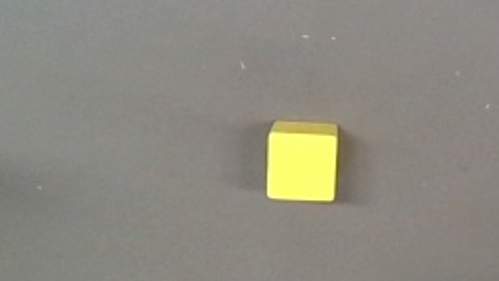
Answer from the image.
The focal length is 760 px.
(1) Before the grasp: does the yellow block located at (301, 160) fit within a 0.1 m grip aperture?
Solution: yes
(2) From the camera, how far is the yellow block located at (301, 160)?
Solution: 55.6 cm
